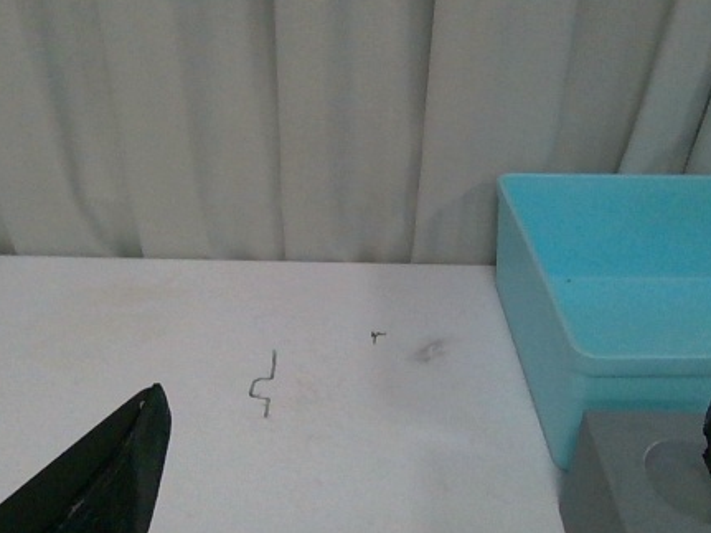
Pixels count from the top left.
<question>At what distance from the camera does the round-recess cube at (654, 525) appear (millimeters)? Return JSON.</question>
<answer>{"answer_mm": 290}</answer>
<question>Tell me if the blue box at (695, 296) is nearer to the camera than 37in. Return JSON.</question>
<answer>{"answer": true}</answer>
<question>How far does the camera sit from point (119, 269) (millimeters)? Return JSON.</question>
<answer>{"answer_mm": 616}</answer>
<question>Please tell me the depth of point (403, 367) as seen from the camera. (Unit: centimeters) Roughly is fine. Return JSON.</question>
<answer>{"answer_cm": 50}</answer>
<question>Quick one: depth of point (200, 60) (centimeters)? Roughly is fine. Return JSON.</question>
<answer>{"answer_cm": 51}</answer>
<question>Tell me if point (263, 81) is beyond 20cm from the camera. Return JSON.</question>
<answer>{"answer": true}</answer>
